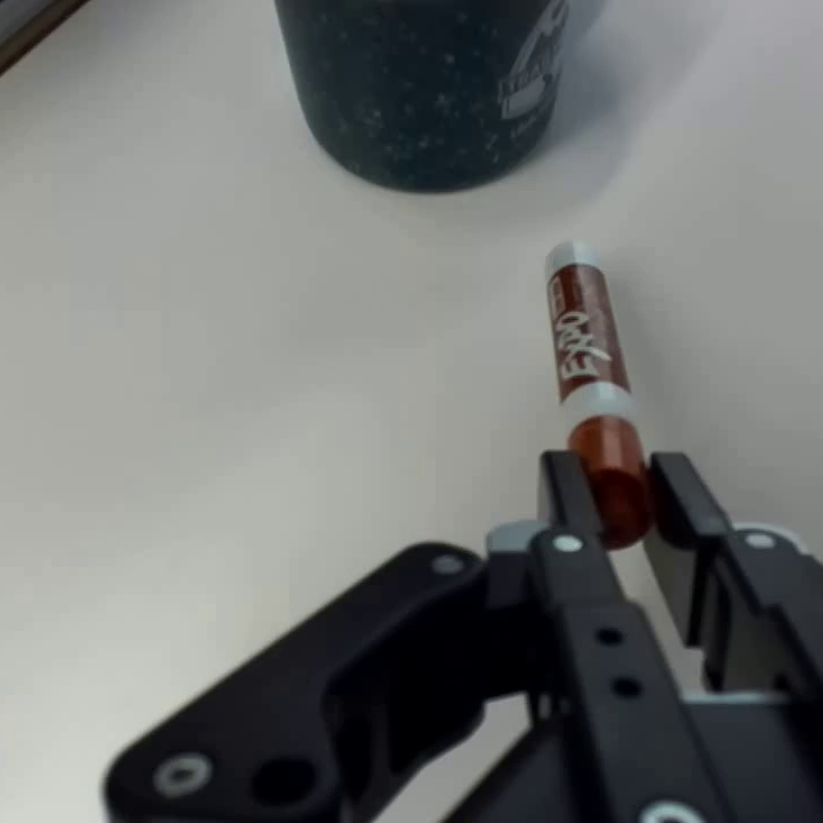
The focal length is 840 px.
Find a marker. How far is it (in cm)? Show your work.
Location: (598, 407)
Opposite edges: (561, 402), (630, 387)
Size in pixels = √((630 − 561)² + (402 − 387)²) = 71 px
True size ≈ 1.6 cm
Depth = focal length × true size / size in pixels = 840 × 1.6 / 71 = 18.9 cm
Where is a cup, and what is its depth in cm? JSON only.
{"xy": [425, 76], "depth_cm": 24.8}
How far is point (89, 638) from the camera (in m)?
0.235
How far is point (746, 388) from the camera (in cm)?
26.5
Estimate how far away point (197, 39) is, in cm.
32.9
